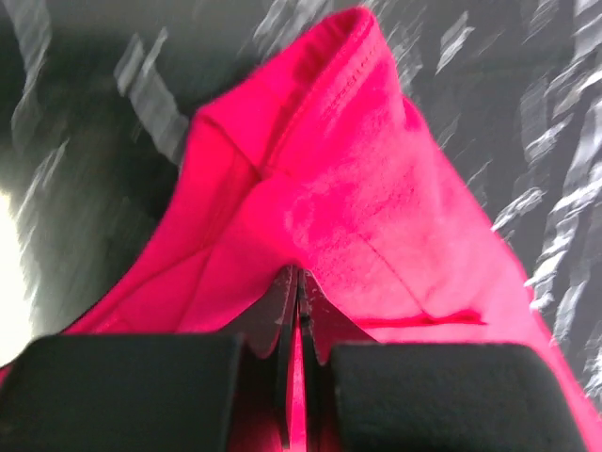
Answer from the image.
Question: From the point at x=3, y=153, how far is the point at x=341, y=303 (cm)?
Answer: It's about 13 centimeters.

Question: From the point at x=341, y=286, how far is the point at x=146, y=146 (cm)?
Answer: It's about 9 centimeters.

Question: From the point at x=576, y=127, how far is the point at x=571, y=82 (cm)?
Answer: It's about 3 centimeters.

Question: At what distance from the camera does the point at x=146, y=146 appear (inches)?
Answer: I'd say 5 inches.

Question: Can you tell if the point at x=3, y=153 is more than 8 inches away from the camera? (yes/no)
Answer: No

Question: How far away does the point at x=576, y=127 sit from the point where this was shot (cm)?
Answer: Looks like 21 centimeters.

